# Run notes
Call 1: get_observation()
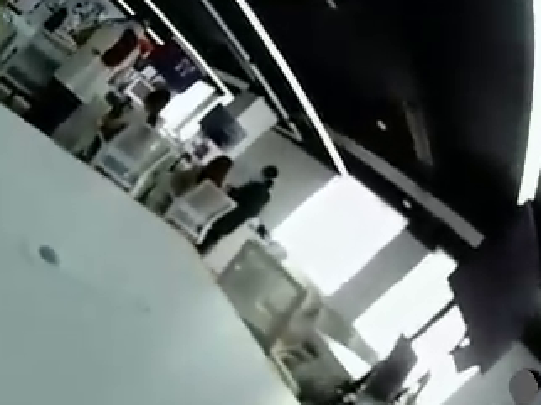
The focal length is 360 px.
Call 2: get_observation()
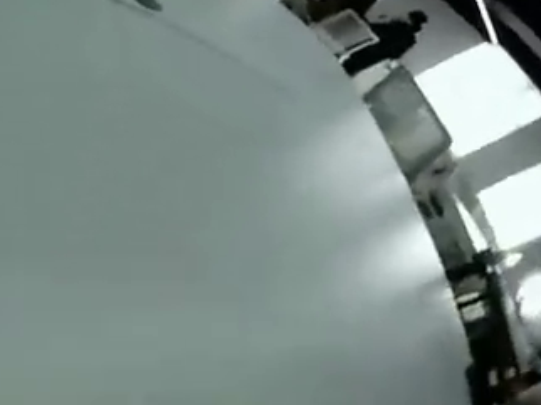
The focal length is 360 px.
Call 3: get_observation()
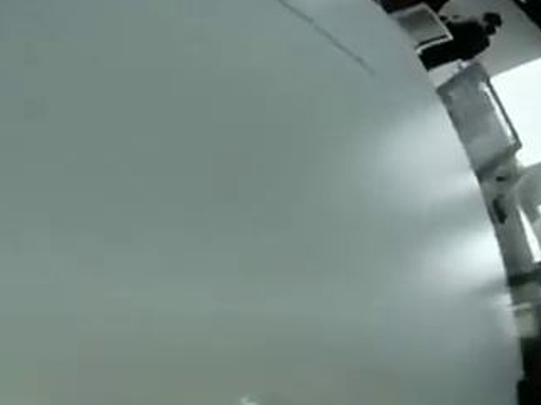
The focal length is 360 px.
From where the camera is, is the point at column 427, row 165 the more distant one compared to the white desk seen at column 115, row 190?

Yes.

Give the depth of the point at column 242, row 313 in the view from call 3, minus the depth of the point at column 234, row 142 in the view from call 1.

-3.77 m.

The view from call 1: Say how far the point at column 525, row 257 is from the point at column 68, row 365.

Roughly 1.15 m.

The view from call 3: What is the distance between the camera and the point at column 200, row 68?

Roughly 0.20 m.

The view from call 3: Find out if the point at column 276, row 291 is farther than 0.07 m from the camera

Yes.

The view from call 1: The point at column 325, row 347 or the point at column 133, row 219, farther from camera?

The point at column 325, row 347.

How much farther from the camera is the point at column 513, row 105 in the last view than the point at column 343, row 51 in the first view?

0.77 m.

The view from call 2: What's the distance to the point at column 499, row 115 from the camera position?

Roughly 4.25 m.

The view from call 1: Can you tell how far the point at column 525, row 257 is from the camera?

Roughly 0.88 m.

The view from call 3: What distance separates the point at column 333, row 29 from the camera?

Roughly 0.42 m.

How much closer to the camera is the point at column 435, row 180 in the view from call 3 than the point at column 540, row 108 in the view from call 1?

1.00 m.

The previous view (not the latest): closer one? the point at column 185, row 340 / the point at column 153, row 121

The point at column 185, row 340.

